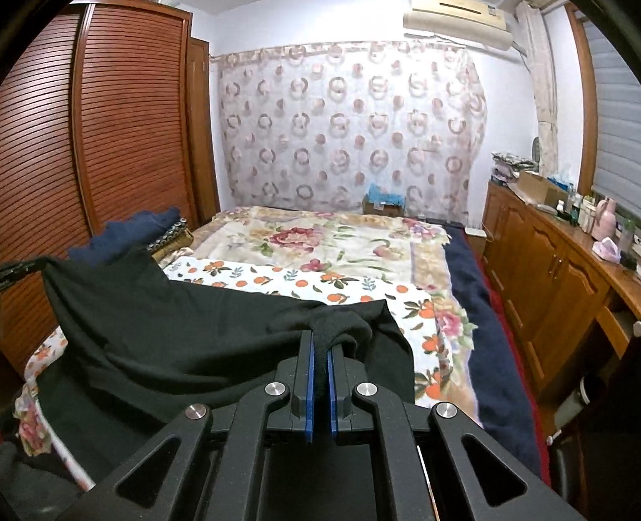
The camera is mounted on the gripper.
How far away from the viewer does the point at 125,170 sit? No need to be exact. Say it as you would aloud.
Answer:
Eighty-six centimetres.
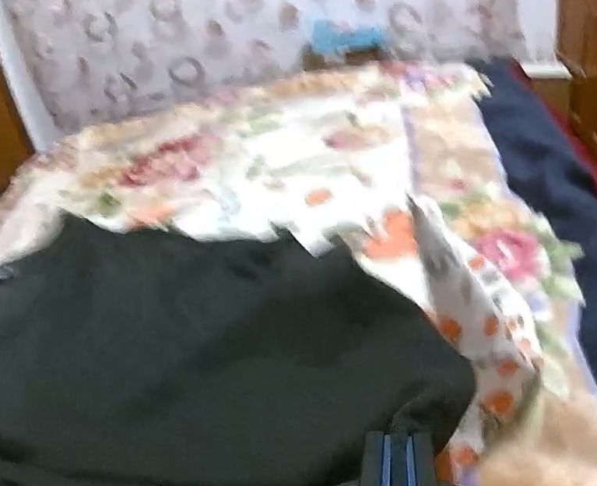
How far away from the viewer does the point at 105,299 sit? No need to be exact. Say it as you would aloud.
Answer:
Twenty-four centimetres.
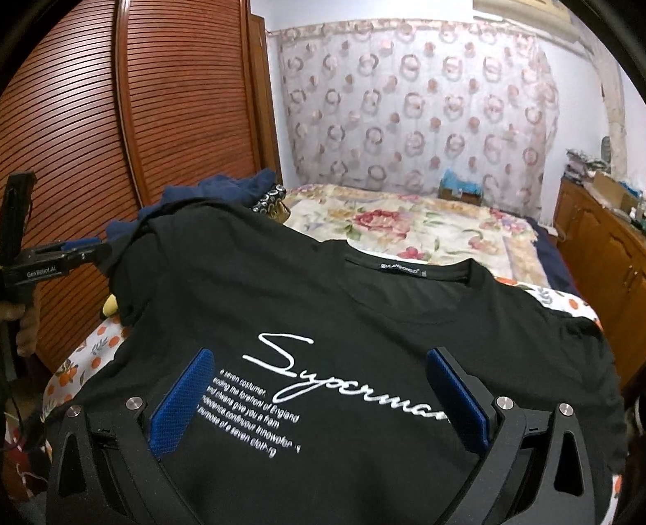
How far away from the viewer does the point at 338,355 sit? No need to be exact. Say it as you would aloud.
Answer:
Twenty-five centimetres.
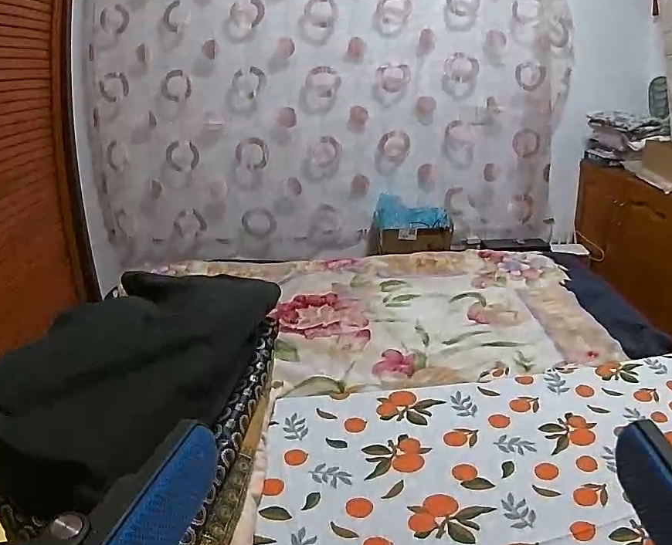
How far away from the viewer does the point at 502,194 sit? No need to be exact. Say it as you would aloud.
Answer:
Two hundred seven centimetres.
